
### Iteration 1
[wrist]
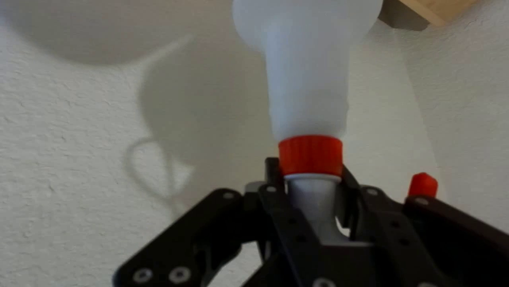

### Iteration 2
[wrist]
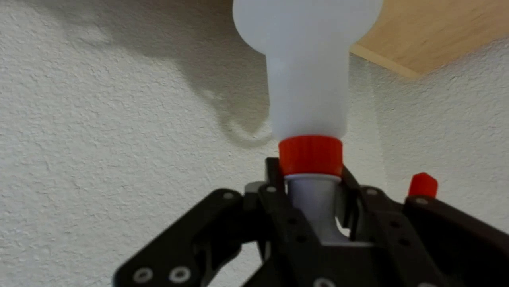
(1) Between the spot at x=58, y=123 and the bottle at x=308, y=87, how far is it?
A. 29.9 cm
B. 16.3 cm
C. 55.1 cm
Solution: A
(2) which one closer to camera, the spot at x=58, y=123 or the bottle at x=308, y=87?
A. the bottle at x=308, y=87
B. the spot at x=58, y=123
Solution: A
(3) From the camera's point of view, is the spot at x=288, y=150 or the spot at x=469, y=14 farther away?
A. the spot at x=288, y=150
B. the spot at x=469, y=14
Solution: B
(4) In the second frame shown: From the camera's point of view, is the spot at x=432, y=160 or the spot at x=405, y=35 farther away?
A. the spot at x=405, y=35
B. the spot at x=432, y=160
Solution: B
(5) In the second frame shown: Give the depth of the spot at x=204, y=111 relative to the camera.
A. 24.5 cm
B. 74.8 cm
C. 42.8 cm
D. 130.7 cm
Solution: C
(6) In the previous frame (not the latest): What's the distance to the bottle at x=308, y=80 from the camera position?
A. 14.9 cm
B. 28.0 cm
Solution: A
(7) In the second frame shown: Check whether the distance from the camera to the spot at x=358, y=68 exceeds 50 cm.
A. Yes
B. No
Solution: A
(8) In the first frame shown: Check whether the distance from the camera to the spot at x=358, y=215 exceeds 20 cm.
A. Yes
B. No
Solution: B
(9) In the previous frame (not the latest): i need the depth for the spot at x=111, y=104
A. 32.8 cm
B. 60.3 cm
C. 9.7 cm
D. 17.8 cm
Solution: A
